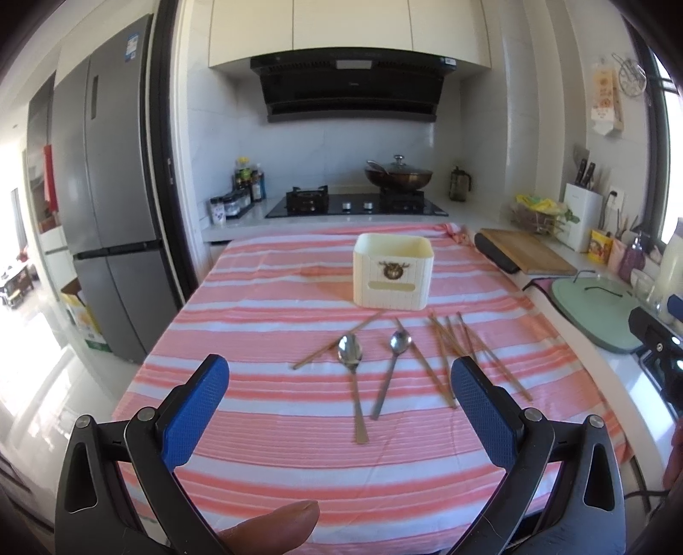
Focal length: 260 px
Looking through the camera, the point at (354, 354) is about 0.42 metres away.
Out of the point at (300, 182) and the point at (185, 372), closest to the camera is the point at (185, 372).
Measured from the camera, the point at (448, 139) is 1.25 metres away.
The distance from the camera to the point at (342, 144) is 1.29 metres.
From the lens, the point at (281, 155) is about 1.31 metres away.
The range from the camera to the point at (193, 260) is 0.91 metres.
